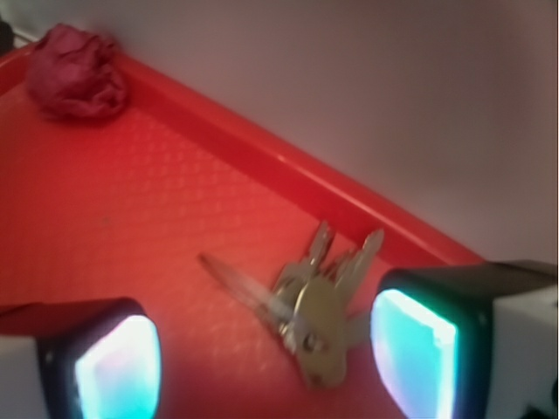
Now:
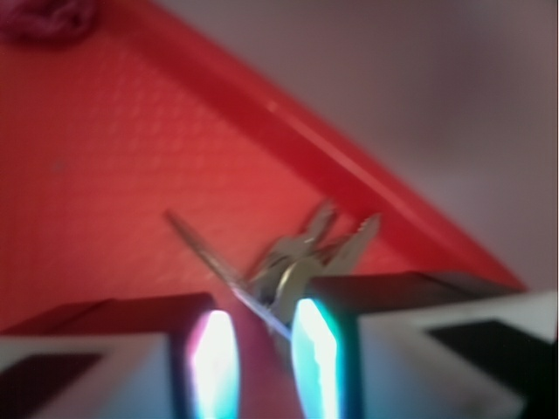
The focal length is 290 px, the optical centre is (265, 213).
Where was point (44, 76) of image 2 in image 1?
[88, 148]
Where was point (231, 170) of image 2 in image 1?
[246, 212]
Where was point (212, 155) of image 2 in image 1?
[229, 201]
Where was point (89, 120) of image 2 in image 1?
[127, 181]
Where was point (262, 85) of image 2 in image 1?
[266, 138]
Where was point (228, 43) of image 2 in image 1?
[235, 107]
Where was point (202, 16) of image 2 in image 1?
[212, 88]
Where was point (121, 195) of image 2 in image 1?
[155, 240]
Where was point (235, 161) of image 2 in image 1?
[248, 204]
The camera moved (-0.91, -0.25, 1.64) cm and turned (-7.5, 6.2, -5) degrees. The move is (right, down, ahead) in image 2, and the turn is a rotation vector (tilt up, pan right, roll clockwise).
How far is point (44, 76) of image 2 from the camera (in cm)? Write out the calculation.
Match in image 1: (88, 148)
Lens distortion: too large to triangulate
Depth ≈ 11.3 cm
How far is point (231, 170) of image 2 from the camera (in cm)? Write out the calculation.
Match in image 1: (246, 212)
Lens distortion: small
With the camera's turn undone = (246, 212) rotated by (7.5, -6.2, 5) degrees = (216, 170)
Parallax in x = 216 - 231 = -15 px
Pixels from centre = 216 - 265 = -49 px
Depth = (focal length · move right - pixels from centre · move ahead) / parallax = (290 · (-0.91) - (-49) · 1.64) / (-15) = (-263.9 - (-80.36)) / (-15) = -183.54 / (-15) = 12.2 cm
